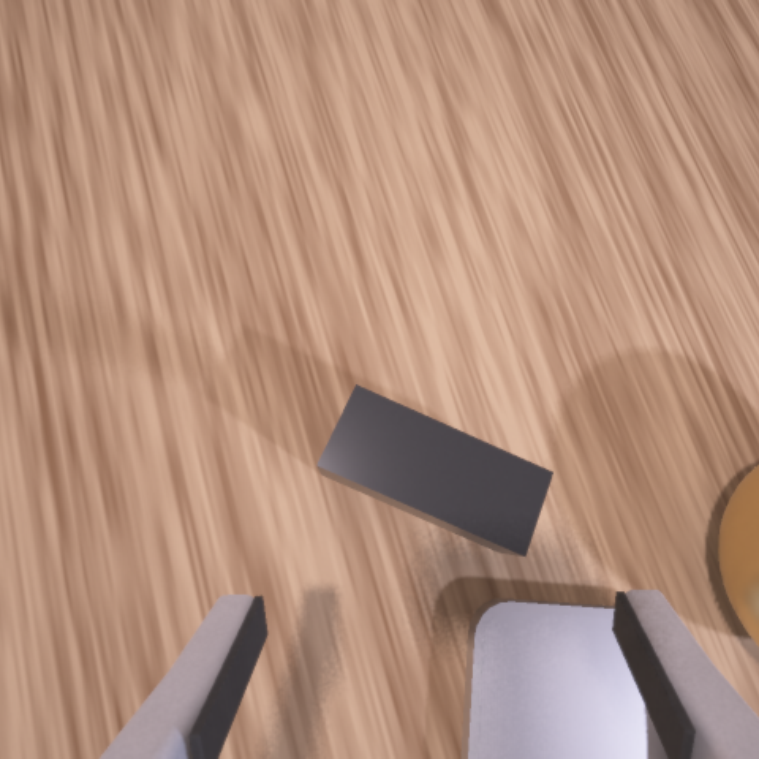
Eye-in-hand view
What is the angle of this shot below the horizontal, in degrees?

74 deg

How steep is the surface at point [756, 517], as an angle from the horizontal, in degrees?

89 deg

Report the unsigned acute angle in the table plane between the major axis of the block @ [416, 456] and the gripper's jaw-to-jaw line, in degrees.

23 deg

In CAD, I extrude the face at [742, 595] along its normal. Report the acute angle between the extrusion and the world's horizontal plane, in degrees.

10 deg

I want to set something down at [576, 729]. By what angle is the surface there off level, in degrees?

0 deg

